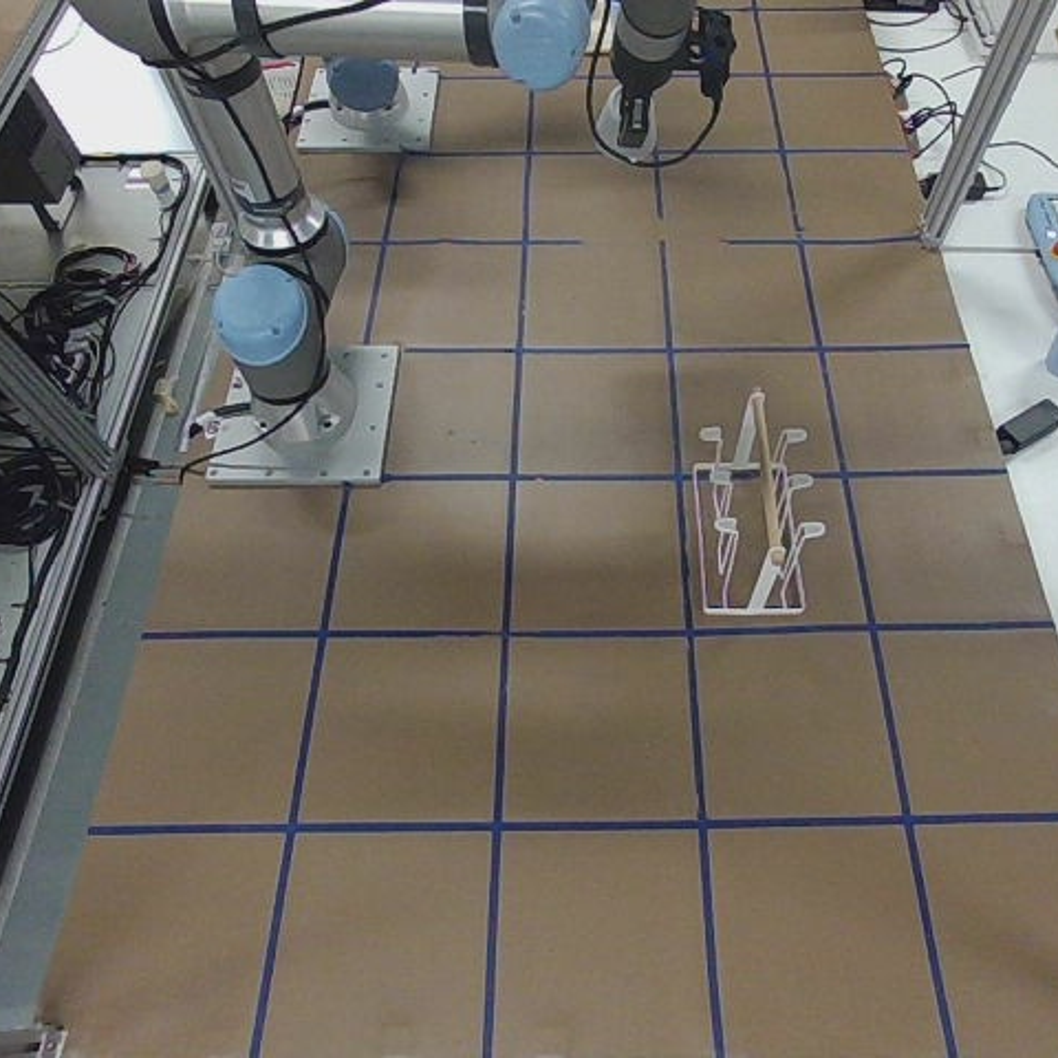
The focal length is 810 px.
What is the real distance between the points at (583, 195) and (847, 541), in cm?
80.6
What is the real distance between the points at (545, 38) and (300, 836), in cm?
86.1
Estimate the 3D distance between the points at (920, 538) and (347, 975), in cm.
88.8
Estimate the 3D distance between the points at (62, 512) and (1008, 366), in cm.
200.9
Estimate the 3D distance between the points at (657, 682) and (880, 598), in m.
0.322
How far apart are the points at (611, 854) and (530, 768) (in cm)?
13.7
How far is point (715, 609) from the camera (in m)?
1.072
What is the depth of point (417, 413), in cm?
124.4
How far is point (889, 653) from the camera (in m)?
1.043
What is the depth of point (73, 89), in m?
2.886
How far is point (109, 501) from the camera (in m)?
1.989
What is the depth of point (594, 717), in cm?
100.6
